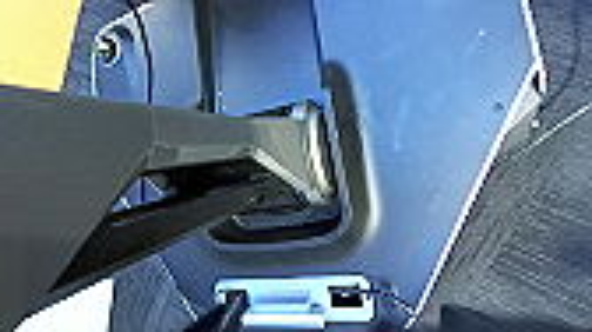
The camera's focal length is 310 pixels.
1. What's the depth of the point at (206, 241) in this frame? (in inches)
The depth is 18.5 in.
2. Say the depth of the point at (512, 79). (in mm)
Estimated at 319 mm.
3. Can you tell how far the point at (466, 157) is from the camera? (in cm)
It's about 33.5 cm away.
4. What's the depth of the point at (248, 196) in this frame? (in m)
Depth: 0.253 m.
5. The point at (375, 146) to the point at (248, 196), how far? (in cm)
approx 19.0 cm
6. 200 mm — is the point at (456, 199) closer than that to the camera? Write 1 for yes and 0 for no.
0
